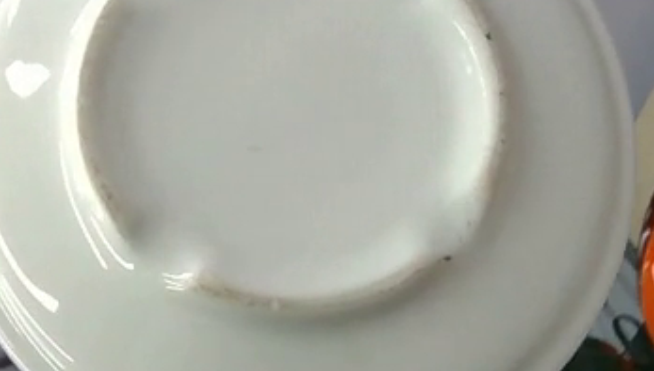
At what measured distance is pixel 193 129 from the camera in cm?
11.4

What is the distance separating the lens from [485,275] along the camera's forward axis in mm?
115

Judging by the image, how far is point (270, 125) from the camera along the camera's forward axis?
0.378 ft

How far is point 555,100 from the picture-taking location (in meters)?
0.124

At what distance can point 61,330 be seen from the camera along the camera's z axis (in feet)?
0.370

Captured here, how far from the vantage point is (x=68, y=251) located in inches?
4.44

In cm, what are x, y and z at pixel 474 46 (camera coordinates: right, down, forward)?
(2.1, -2.0, 12.0)

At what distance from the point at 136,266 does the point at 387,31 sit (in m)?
0.048

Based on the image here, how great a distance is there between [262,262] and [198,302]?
0.033ft

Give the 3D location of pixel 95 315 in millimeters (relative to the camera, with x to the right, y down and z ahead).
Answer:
(-32, 18, 112)

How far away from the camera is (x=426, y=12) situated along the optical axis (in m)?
0.121

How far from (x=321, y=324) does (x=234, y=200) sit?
21 mm

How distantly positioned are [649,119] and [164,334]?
71.3 centimetres

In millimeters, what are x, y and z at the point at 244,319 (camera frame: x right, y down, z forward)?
(-11, 18, 109)

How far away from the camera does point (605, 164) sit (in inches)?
4.88

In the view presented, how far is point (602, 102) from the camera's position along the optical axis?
0.127 meters

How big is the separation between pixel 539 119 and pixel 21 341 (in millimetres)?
81
